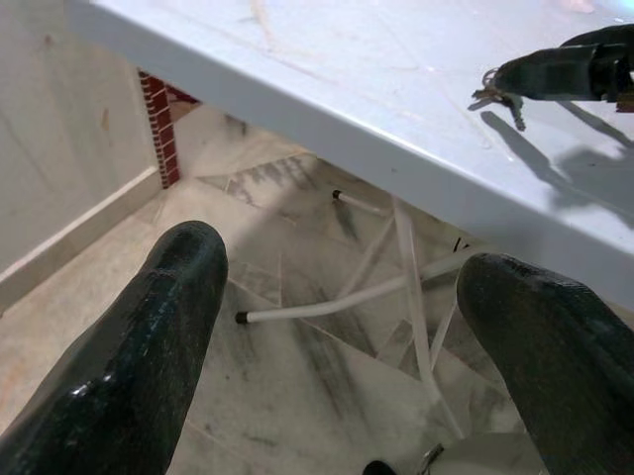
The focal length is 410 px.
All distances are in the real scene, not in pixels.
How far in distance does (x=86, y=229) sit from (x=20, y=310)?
220 millimetres

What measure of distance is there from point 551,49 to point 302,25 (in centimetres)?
19.4

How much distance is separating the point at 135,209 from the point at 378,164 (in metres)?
0.957

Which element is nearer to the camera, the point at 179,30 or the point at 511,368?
the point at 511,368

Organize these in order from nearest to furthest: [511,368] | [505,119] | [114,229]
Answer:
[511,368] < [505,119] < [114,229]

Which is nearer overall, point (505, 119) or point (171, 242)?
point (171, 242)

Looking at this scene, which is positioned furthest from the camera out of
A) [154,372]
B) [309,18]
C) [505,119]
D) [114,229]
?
[114,229]

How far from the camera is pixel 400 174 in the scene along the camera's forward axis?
0.276 metres

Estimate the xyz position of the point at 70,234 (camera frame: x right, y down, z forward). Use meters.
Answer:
(-0.568, 0.000, 0.942)

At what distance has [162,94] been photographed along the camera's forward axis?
0.975 metres

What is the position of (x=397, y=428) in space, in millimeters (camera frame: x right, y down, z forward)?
(171, 413, 855)

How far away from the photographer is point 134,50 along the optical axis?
0.330m

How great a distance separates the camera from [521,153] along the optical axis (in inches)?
10.70

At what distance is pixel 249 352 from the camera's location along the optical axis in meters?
0.902

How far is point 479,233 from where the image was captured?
272 mm

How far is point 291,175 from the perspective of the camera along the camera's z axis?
4.103ft

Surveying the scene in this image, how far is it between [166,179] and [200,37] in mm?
878

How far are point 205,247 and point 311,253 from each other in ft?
3.242

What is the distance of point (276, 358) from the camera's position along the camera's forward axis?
2.964 ft

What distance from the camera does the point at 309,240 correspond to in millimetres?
1103

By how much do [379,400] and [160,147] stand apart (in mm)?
813

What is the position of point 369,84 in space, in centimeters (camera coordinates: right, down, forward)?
(4.0, -11.1, 30.2)

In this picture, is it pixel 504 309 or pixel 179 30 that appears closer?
pixel 504 309
